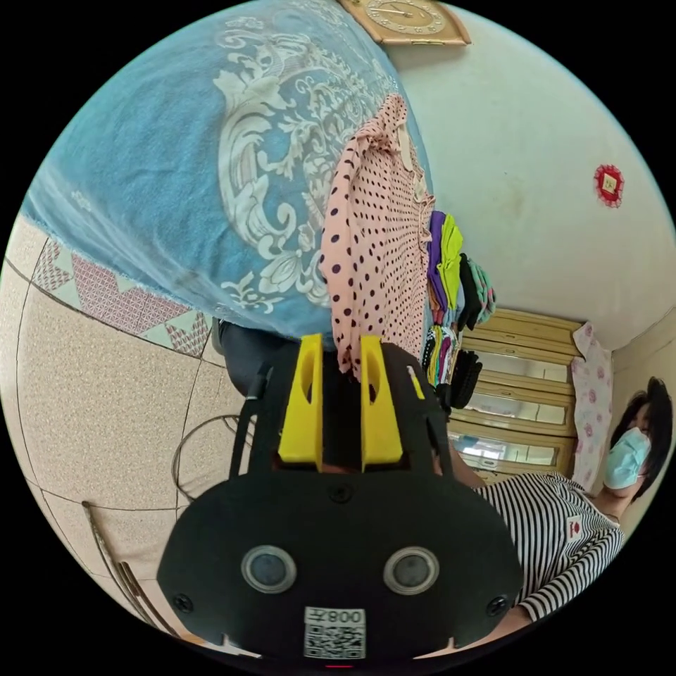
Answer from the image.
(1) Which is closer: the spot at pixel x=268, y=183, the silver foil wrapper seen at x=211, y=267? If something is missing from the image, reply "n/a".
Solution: n/a
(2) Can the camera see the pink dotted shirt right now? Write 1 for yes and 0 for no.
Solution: 1
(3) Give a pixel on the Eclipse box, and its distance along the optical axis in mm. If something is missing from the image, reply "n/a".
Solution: n/a
